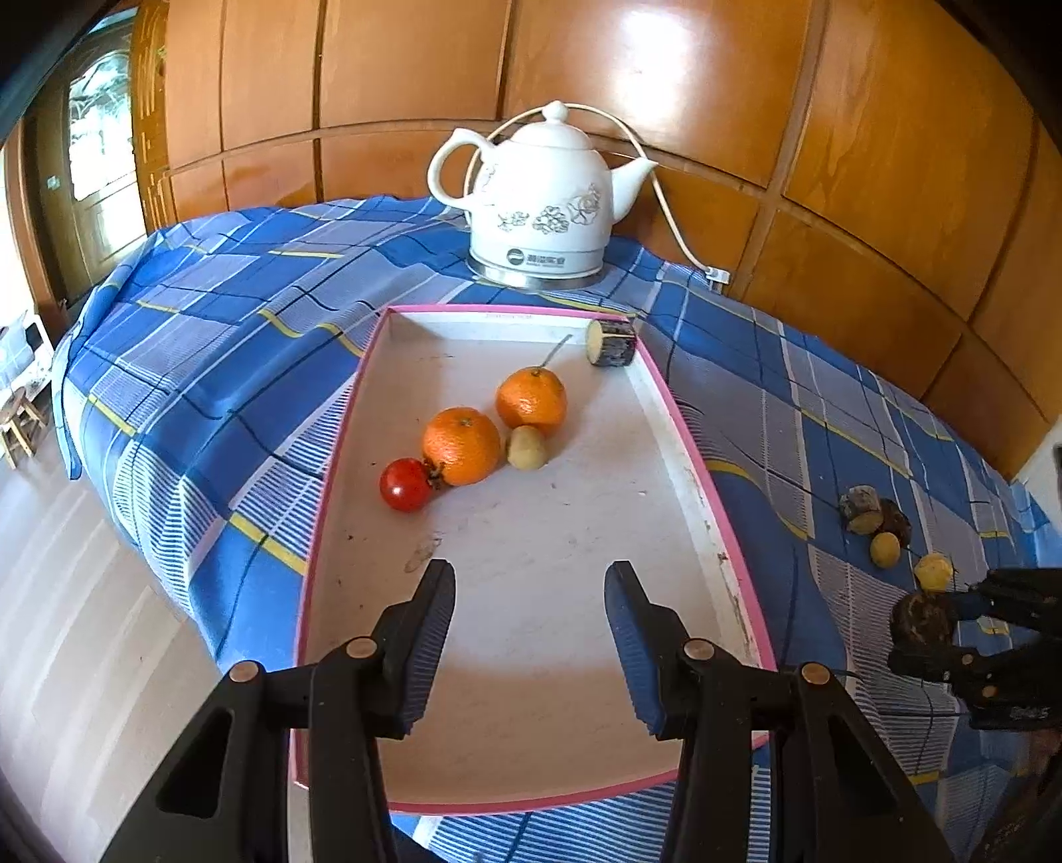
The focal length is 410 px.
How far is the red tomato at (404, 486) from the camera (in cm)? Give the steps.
Physical size ≈ 2.5 cm
Opposite edges: (398, 460), (411, 511)
Size in pixels = √((411 − 398)² + (511 − 460)²) = 53 px
Depth = focal length × physical size ÷ size in pixels = 410 × 2.5 ÷ 53 = 19.3 cm
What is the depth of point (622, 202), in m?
0.346
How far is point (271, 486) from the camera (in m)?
0.196
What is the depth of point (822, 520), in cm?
23.3
